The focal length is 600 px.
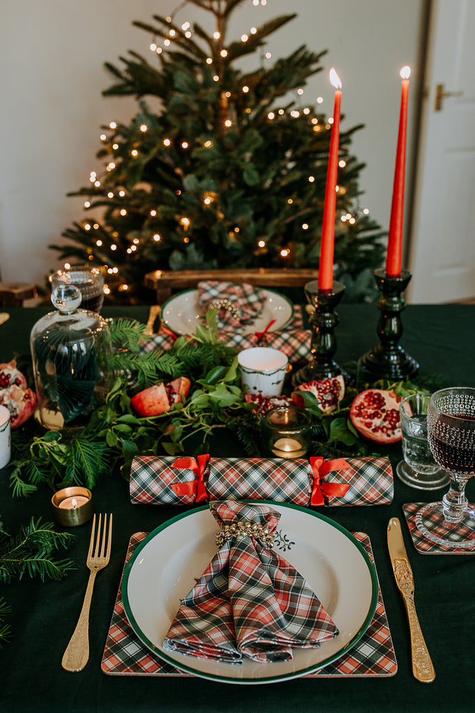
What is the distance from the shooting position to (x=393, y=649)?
1.83 feet

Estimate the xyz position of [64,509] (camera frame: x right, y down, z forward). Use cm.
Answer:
(-21, 18, 72)

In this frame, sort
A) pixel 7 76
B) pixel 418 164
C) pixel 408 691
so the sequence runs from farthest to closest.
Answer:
pixel 418 164, pixel 7 76, pixel 408 691

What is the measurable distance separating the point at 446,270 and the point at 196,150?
1.85m

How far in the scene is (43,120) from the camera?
2643 mm

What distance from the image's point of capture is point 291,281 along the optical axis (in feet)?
4.85

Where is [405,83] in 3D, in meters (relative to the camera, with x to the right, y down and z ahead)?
(0.24, -0.39, 0.87)

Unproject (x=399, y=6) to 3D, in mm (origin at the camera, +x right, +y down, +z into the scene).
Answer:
(743, -1602, 2770)

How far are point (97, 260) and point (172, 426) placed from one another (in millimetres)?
1558

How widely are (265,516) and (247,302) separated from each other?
0.69 m

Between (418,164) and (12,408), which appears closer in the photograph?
(12,408)

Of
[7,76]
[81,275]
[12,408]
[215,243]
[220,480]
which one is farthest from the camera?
[7,76]

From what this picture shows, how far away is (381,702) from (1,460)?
570 mm

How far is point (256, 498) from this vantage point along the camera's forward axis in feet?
2.43

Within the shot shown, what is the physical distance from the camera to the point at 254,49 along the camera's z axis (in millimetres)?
1919

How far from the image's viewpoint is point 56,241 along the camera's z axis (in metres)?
2.88

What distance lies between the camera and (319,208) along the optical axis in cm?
204

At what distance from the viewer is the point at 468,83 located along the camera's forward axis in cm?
282

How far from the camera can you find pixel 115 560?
68cm

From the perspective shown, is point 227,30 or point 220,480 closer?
point 220,480

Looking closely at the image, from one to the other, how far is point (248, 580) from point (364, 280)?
166 cm

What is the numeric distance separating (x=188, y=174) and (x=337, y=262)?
0.59m

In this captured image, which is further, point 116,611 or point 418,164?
point 418,164
